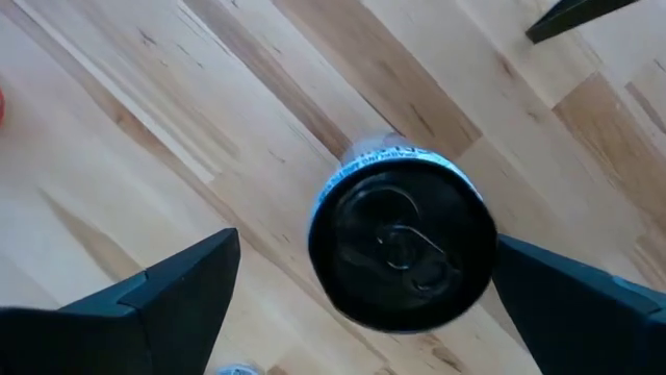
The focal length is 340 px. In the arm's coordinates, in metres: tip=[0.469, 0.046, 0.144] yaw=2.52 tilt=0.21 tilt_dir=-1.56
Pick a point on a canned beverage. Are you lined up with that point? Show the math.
Canned beverage: pixel (403, 239)
Going straight down, the gripper lands at: (372, 244)
Gap right in the image ~ 0.009 m
Gap up in the image ~ 0.004 m
Image right, in the arm's axes = (cos(yaw), sin(yaw)) = (cos(2.52), sin(2.52)) = (-0.813, 0.582)
Image up, in the arm's axes = (-sin(yaw), cos(yaw)) = (-0.582, -0.813)
Move = gap right * image right + gap up * image up = 0.009 * (-0.813, 0.582) + 0.004 * (-0.582, -0.813) = (-0.010, 0.002) m
Goal = tip + move = (0.469, 0.046) + (-0.010, 0.002) = (0.459, 0.048) m
Distance to move = sqrt((-0.010)**2 + 0.002**2) = 0.010 m
Lined up (within 0.02 m)? 0.010 < 0.02, so yes
